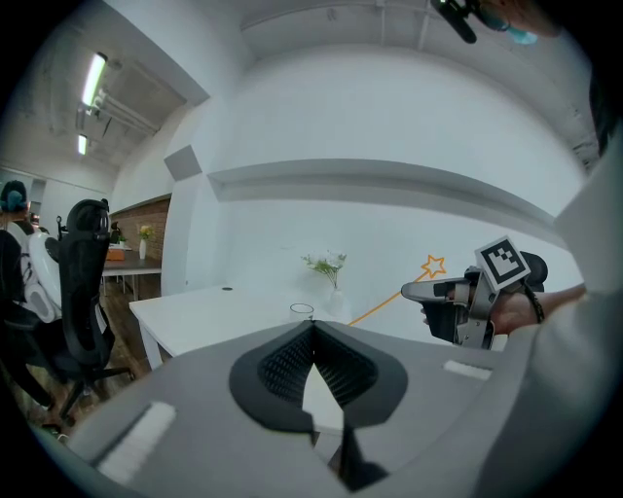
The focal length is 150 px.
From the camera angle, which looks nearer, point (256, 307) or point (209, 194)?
point (256, 307)

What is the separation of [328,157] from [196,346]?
0.853m

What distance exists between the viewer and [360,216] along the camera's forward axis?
28.55 inches

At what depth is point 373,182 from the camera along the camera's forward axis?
71.6cm

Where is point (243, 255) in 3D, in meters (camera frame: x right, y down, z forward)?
(-0.426, 0.046, 0.881)

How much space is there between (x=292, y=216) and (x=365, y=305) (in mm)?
622

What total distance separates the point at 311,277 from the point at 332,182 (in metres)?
0.536

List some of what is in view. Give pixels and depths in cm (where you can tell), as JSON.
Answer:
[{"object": "stick", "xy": [390, 299]}, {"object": "cup", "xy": [301, 312], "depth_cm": 43.3}]

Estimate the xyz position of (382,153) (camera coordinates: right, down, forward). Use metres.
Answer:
(0.321, -0.432, 0.561)

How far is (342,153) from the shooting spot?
1.981ft

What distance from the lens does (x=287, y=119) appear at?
68.8 centimetres

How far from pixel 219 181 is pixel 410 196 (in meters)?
1.245

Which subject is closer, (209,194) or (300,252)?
(300,252)

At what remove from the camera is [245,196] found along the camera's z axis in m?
0.902

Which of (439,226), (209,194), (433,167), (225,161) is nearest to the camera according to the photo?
(433,167)

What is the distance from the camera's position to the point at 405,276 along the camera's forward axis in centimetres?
65.7

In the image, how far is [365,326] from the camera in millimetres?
690

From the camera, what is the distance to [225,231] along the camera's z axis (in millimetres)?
931
